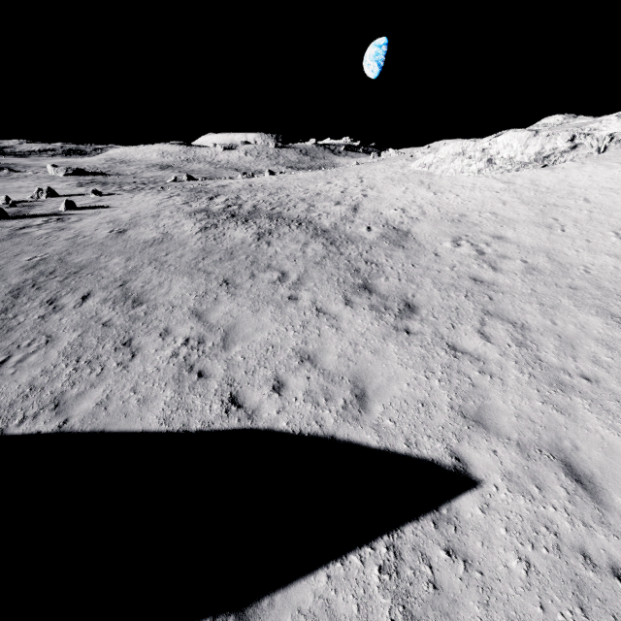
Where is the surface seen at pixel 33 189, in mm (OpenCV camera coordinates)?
(-37723, -16450, 42281)

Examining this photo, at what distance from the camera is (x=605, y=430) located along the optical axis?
20.1ft

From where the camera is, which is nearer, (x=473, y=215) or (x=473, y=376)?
(x=473, y=376)

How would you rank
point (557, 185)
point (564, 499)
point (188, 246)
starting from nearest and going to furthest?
1. point (564, 499)
2. point (188, 246)
3. point (557, 185)

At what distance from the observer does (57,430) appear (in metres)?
6.54

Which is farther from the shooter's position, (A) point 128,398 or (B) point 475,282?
(B) point 475,282

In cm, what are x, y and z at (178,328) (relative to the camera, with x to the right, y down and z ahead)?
(-404, 55, 947)

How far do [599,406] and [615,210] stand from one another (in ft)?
40.3

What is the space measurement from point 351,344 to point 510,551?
203 inches

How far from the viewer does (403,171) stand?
95.1 ft

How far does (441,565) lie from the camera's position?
14.9ft

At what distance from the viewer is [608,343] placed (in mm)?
8031

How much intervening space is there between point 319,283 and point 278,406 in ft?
18.5

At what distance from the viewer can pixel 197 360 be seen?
27.2ft

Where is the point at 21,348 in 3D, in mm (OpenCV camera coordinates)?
(-8019, 1065, 8625)

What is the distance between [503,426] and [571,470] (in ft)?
3.87

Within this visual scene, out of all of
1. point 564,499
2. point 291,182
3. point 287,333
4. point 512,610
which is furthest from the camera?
point 291,182

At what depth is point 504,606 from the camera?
4.14 meters

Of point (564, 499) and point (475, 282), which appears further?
point (475, 282)

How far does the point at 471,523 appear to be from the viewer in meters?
4.97

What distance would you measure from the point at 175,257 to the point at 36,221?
12.2m

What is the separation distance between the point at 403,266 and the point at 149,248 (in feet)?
38.2

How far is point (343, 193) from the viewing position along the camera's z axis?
2503 centimetres
